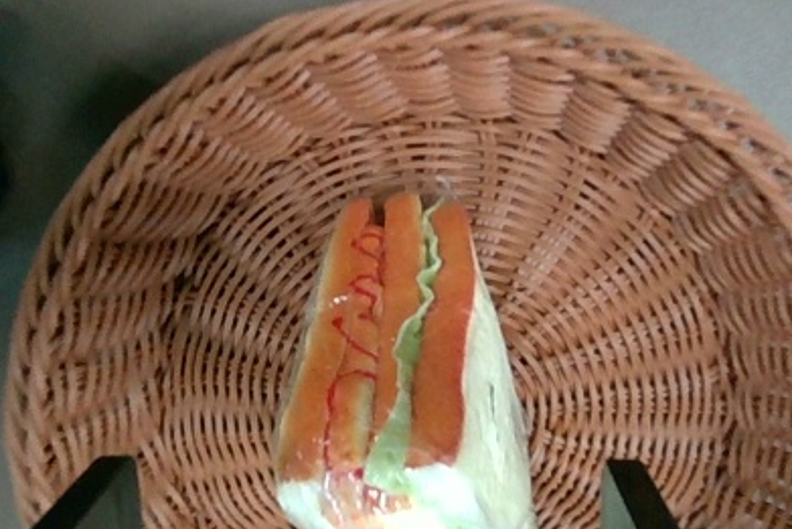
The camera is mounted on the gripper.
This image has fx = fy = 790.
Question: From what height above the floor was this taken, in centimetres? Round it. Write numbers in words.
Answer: Thirty centimetres.

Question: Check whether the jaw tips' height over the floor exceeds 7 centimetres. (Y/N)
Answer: Y.

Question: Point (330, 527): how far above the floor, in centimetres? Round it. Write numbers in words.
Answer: Thirteen centimetres.

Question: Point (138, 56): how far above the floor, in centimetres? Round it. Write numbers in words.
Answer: Zero centimetres.

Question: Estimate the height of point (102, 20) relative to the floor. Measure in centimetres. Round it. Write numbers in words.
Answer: Zero centimetres.

